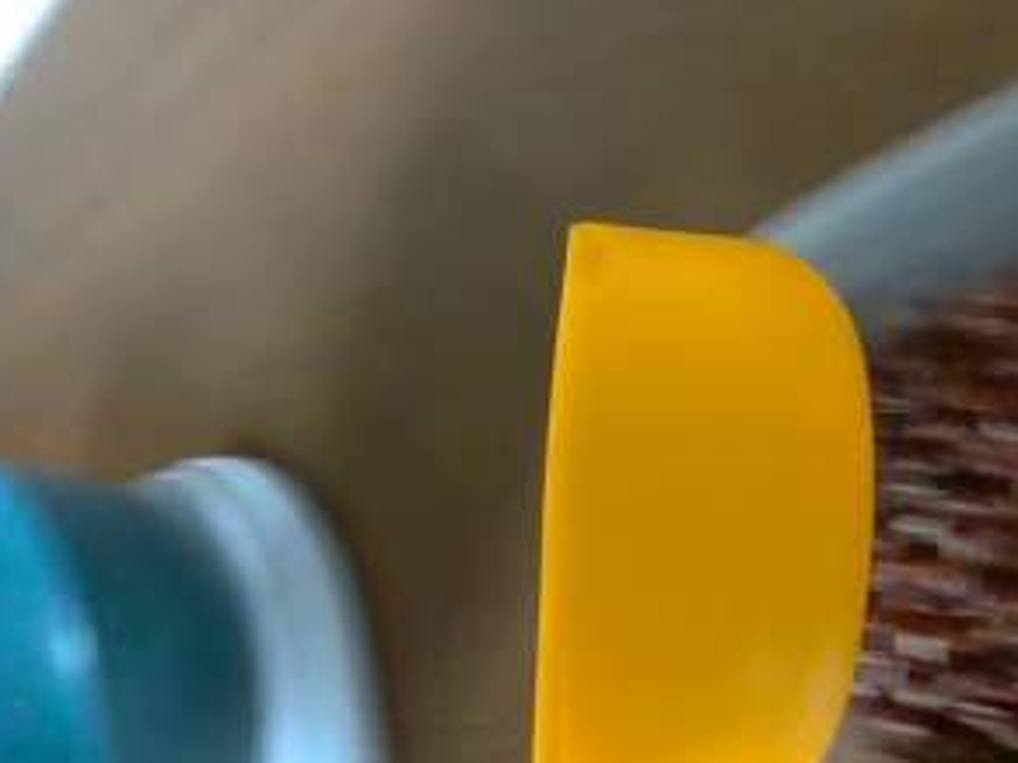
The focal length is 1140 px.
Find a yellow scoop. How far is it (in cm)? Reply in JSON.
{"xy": [708, 477], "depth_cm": 10.2}
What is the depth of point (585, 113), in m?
0.305
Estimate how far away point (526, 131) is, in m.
0.322
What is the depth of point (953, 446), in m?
0.191
